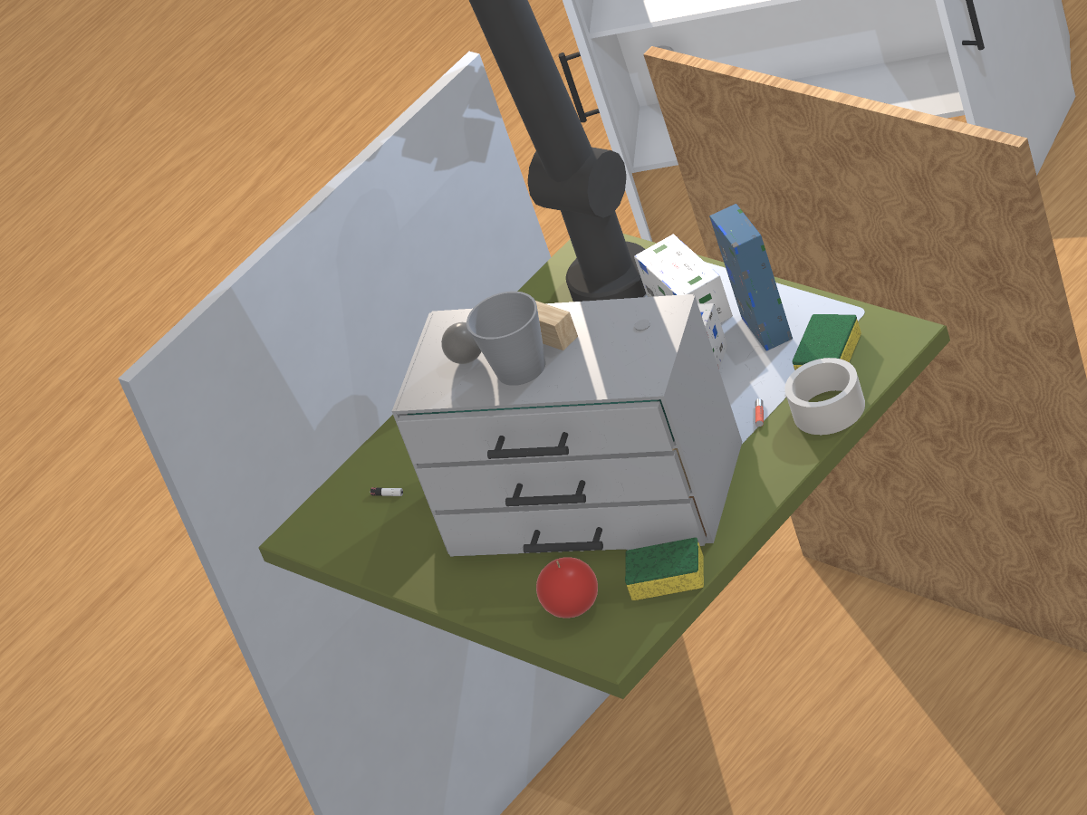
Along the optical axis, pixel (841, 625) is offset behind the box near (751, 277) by 0.89 m.
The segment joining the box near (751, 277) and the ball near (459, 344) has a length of 0.44 m.
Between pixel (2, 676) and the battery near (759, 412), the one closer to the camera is the battery near (759, 412).
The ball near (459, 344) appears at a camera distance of 4.86 m.
